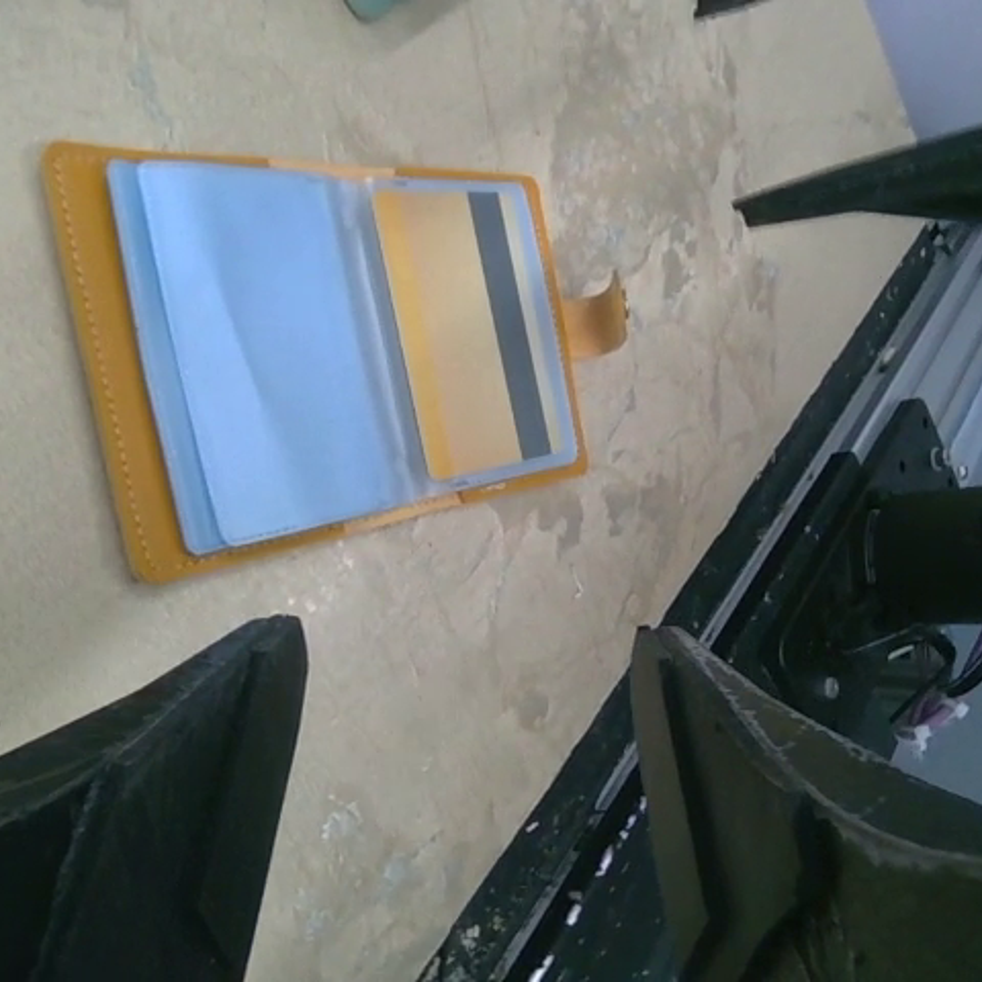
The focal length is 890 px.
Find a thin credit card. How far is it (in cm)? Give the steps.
Pixel: (465, 275)
Endpoints: (448, 190), (504, 466)
Span in pixels = √((504 − 448)² + (466 − 190)²) = 282 px
Actual span ≈ 8.7 cm
Depth = focal length × actual span / span in pixels = 890 × 8.7 / 282 = 27.5 cm
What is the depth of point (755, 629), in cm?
37.0
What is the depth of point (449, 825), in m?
0.263
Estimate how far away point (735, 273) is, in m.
0.390
